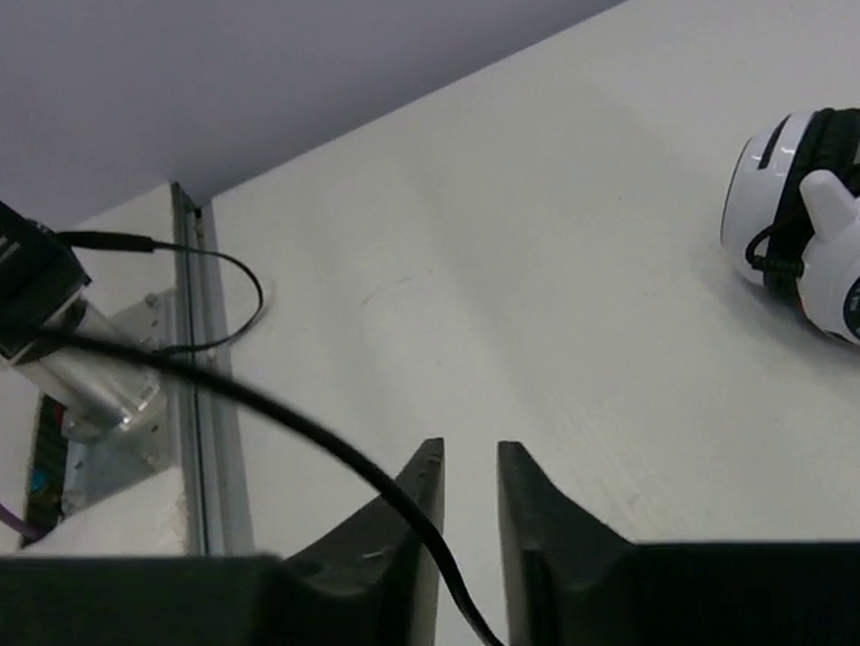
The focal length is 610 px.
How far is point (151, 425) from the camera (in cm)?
43.5
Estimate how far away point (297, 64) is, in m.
0.627
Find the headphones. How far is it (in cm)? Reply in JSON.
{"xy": [854, 240], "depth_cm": 28.0}
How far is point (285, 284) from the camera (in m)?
0.512
